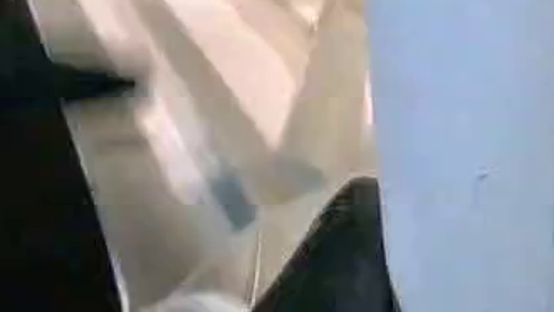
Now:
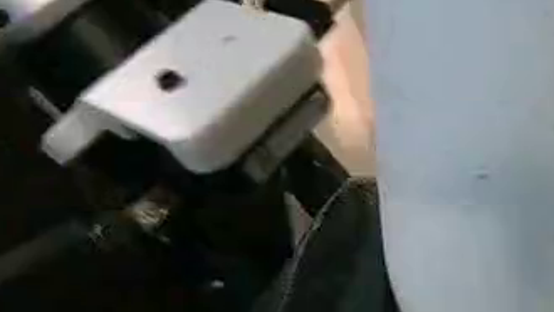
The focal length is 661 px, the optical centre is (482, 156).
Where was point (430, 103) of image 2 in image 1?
moved
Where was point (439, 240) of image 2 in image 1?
moved
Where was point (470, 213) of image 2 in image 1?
moved
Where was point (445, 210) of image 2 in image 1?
moved
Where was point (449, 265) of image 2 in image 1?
moved
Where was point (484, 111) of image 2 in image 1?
moved
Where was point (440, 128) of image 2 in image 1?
moved
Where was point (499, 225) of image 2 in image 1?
moved
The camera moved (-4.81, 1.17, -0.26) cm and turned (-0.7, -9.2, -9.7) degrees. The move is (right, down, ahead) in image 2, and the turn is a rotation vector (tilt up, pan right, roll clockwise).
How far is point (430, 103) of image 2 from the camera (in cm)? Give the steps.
In image 1: it moved, so can't triangulate
Depth by eye ≈ 6.6 cm
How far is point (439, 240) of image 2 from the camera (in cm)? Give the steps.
In image 1: it moved, so can't triangulate
Depth by eye ≈ 7.1 cm
